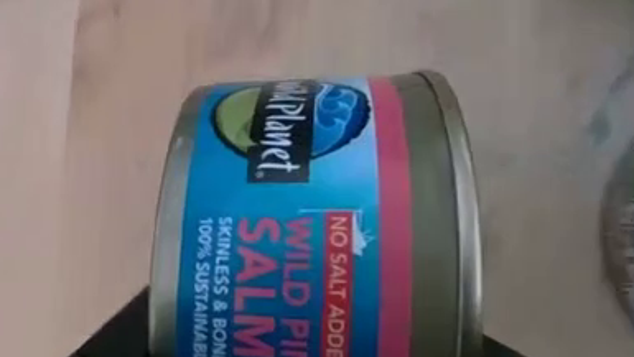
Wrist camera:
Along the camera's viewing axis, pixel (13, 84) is 190 mm out.
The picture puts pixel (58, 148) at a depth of 181 mm.
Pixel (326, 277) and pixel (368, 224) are 9 mm apart.
